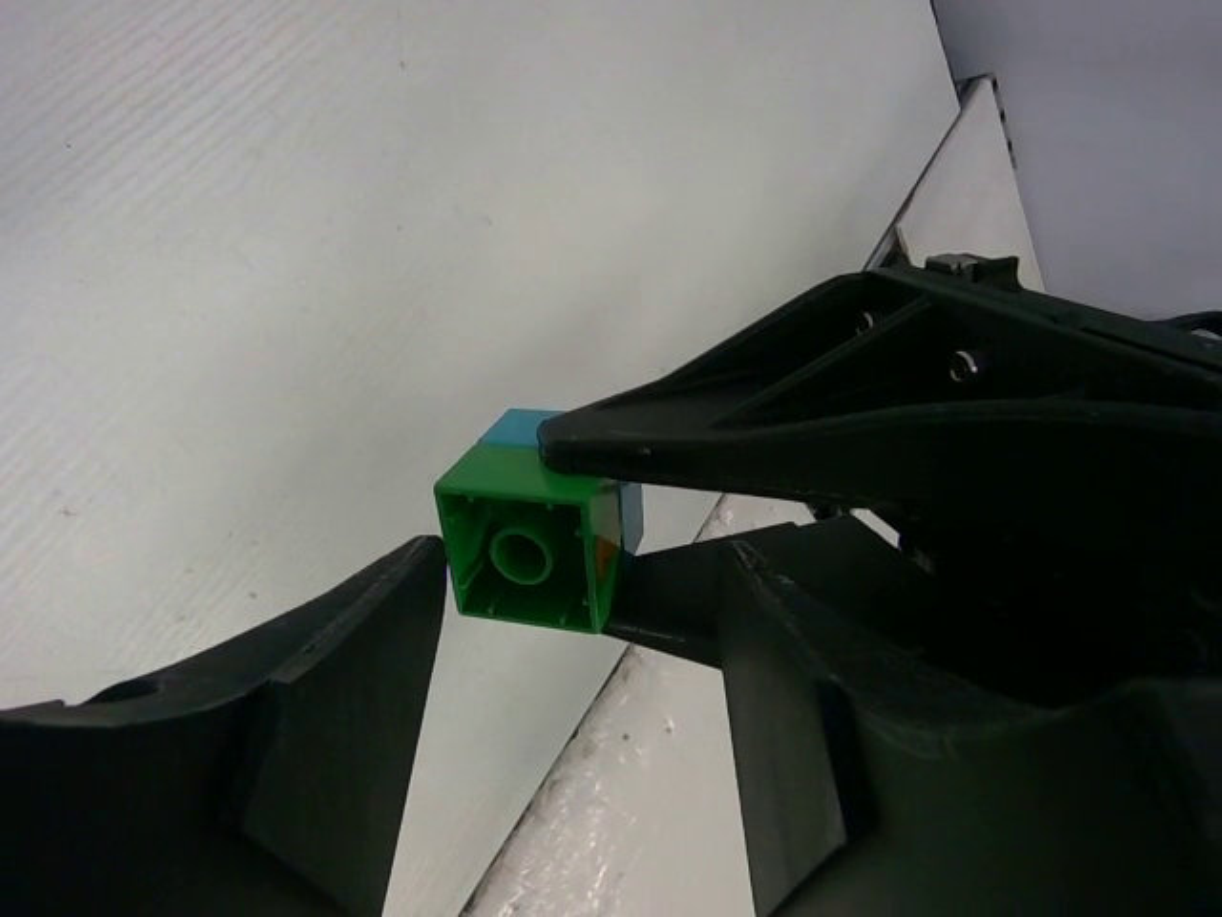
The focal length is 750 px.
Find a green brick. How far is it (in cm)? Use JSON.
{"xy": [531, 535], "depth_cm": 14.2}
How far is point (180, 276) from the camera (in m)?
0.25
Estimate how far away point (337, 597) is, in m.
0.11
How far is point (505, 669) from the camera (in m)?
0.37
